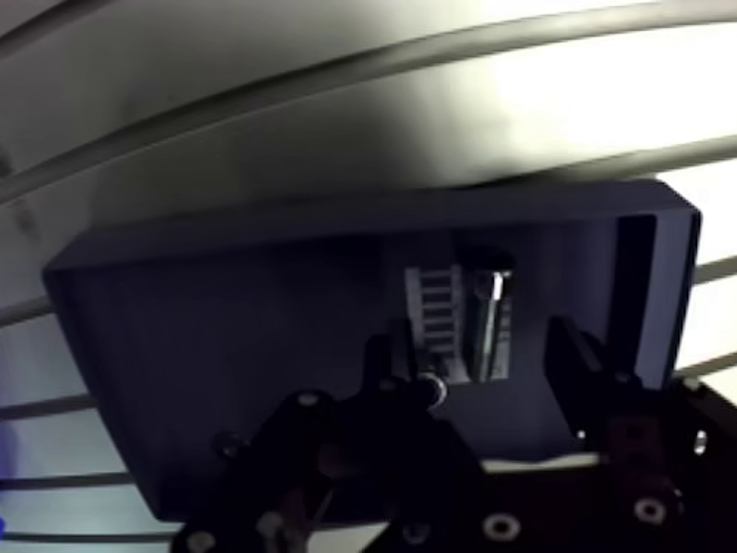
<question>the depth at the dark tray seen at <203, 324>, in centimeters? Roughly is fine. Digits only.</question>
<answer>20</answer>
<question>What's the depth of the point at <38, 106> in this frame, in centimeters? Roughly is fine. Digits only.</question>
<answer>17</answer>
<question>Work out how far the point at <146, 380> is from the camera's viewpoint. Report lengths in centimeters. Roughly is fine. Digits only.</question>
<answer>21</answer>
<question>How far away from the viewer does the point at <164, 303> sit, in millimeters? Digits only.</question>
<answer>196</answer>
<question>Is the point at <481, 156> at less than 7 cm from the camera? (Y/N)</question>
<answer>N</answer>
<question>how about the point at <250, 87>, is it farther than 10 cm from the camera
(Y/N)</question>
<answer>Y</answer>
